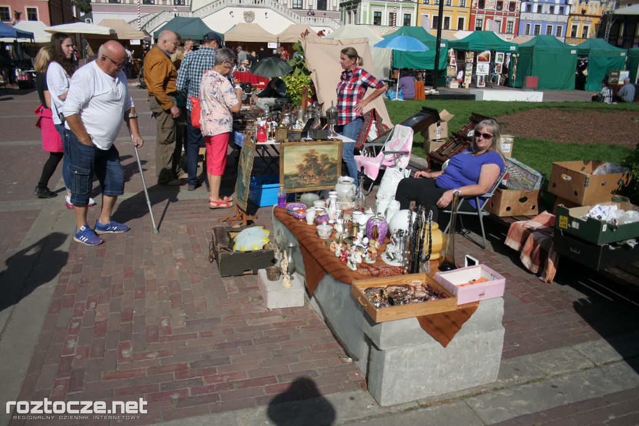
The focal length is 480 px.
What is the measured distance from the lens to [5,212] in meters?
6.24

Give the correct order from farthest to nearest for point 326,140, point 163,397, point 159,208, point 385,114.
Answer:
point 385,114, point 159,208, point 326,140, point 163,397

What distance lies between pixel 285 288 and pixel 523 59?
30.8m

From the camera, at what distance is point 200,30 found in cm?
2695

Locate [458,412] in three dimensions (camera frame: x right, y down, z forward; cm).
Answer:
(87, 124, 298)

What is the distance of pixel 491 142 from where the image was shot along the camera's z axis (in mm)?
4984

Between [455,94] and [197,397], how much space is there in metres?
19.7

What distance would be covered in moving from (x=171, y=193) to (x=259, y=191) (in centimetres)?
153

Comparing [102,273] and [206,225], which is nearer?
[102,273]

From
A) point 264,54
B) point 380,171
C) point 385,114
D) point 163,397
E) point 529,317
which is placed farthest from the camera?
point 264,54

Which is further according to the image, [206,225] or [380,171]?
[380,171]

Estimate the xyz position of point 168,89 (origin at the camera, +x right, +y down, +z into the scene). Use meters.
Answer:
(-2.24, -1.84, 7.11)

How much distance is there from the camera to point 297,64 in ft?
32.6

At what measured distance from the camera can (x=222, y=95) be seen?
19.4 ft

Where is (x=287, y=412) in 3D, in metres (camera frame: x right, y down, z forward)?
(-0.19, 1.22, 2.93)

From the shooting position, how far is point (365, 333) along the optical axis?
3.06m

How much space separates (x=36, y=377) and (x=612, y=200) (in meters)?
5.29

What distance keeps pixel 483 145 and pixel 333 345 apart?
2703 millimetres

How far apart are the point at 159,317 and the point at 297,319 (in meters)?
1.14

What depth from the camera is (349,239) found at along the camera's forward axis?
12.9 ft

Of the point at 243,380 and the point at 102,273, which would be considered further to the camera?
the point at 102,273

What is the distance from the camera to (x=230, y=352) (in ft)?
11.5

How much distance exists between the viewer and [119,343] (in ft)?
11.7
